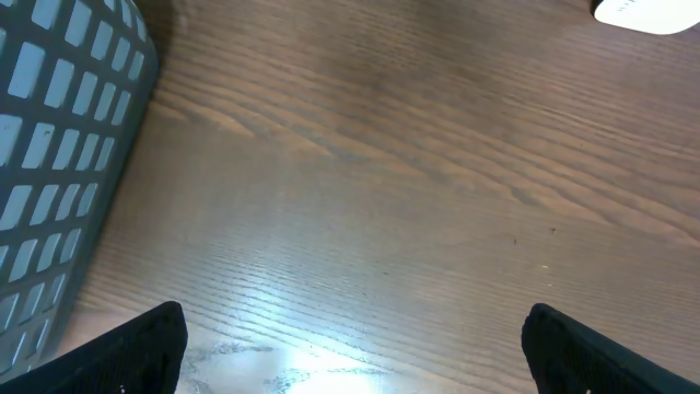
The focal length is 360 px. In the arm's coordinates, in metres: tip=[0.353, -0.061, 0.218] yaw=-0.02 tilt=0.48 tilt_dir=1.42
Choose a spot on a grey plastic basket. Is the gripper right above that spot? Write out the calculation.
Grey plastic basket: at (79, 59)
Where the gripper would land: (333, 238)
Offset right in the image ≈ -0.150 m
Offset up in the image ≈ 0.113 m
Image right, in the arm's axes = (cos(yaw), sin(yaw)) = (cos(-0.02), sin(-0.02)) = (1.000, -0.020)
Image up, in the arm's axes = (-sin(yaw), cos(yaw)) = (0.020, 1.000)
Move = offset right × image right + offset up × image up = -0.150 × (1.000, -0.020) + 0.113 × (0.020, 1.000) = (-0.148, 0.116) m
Goal = tip + move = (0.353, -0.061) + (-0.148, 0.116) = (0.205, 0.055) m
Distance to move = √((-0.148)² + 0.116²) = 0.188 m
Lined up (within 0.02 m)? 0.188 ≥ 0.02, so no
